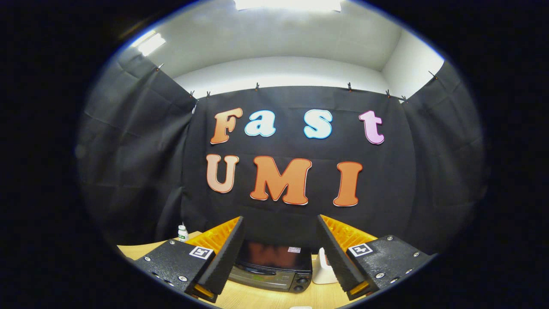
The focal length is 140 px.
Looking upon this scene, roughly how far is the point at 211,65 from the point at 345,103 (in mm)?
2858

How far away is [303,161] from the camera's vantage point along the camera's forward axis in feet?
2.595

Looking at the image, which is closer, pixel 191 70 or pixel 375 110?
pixel 375 110

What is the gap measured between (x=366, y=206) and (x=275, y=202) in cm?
53.9

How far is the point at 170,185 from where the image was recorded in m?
0.811

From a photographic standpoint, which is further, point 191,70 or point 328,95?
point 191,70

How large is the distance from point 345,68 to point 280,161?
8.008 feet

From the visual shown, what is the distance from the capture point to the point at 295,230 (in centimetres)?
69.6

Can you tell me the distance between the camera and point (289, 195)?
756 millimetres

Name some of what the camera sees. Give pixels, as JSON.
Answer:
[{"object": "green label", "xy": [183, 233]}, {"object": "light wooden tabletop", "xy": [257, 298]}]

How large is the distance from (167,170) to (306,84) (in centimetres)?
135.5

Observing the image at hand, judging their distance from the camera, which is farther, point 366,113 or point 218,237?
point 366,113

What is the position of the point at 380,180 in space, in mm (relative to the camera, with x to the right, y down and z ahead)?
(606, 136, 678)

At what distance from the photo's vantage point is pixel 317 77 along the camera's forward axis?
5.746 ft

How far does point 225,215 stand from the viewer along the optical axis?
0.793m

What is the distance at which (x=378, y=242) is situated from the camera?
60 millimetres

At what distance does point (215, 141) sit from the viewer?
0.952m

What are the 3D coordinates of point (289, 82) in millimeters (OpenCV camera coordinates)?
(93, -781, 1050)
